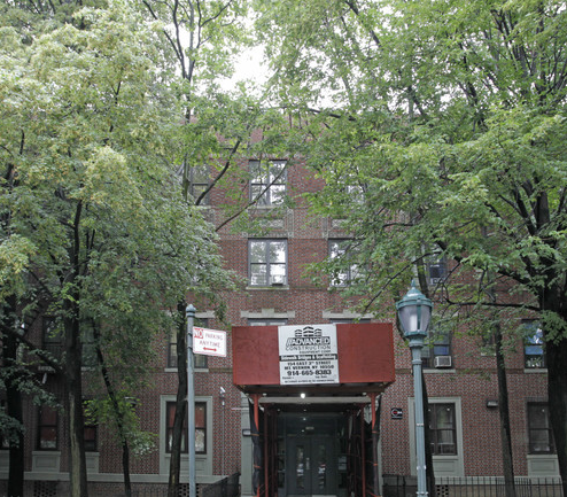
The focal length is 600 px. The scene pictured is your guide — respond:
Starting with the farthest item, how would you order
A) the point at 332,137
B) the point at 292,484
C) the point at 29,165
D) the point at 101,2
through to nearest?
the point at 292,484 > the point at 101,2 > the point at 332,137 > the point at 29,165

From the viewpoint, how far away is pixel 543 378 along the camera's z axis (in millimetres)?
22427

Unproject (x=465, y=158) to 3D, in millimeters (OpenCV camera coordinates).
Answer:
(3406, -1672, 11141)

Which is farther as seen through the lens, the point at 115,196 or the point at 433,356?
the point at 433,356

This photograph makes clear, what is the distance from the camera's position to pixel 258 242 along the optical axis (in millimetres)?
23988

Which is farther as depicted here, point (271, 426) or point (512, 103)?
point (271, 426)

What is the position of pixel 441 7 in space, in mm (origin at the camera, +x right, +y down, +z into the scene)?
(3527, -5365, 13479)

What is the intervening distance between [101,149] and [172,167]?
24.8 ft

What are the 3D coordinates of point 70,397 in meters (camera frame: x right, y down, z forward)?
(-5.42, 3.81, 15.36)

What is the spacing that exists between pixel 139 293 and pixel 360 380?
5.93 meters

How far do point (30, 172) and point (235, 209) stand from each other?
9.11 meters

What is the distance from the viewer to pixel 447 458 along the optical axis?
21.8m

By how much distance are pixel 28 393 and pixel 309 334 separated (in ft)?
37.9

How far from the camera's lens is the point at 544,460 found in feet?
70.9

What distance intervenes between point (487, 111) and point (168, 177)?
8082mm

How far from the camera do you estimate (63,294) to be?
1288cm

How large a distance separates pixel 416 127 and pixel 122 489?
17.3 m

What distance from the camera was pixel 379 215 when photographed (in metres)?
14.0

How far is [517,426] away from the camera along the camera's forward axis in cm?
2206

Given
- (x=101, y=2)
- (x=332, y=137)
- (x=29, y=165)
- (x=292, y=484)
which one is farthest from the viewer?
(x=292, y=484)

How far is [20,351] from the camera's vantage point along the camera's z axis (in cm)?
2134

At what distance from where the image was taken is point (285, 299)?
2331cm

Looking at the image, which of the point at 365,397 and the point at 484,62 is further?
the point at 365,397
